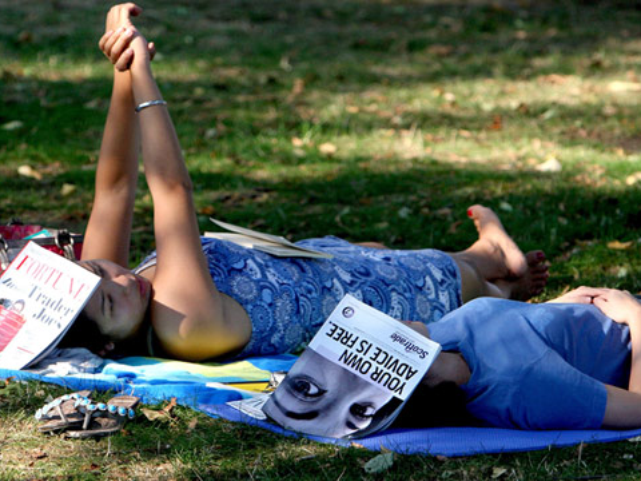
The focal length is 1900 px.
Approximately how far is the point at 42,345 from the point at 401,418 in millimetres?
1334

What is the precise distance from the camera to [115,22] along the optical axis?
7.84m

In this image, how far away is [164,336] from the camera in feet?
22.3

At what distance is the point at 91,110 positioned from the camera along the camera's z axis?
1561 cm

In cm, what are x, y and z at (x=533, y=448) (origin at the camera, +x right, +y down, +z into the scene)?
(62, 61, 554)

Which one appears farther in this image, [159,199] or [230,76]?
[230,76]

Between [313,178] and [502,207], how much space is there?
6.09 feet

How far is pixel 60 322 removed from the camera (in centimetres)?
639

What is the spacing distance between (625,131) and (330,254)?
7140 mm

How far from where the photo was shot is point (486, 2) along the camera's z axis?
942 inches

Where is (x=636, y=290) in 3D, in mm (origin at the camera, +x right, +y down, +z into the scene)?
(1492, 237, 8982)

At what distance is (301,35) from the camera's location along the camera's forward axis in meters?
20.8

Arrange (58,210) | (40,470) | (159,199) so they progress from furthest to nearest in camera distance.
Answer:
(58,210) > (159,199) > (40,470)

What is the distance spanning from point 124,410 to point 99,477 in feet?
2.37

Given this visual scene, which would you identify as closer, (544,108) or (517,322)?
(517,322)

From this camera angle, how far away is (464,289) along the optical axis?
26.1 ft

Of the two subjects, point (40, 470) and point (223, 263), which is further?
point (223, 263)

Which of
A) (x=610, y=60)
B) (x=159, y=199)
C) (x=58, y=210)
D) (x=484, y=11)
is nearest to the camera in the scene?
(x=159, y=199)

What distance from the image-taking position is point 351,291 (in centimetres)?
737

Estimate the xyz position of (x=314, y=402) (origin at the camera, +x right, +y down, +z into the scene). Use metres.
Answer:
(-0.02, 0.49, 5.78)

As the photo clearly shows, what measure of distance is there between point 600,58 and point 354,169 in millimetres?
6738

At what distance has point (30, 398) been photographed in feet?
20.6

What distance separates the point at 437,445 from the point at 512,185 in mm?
6582
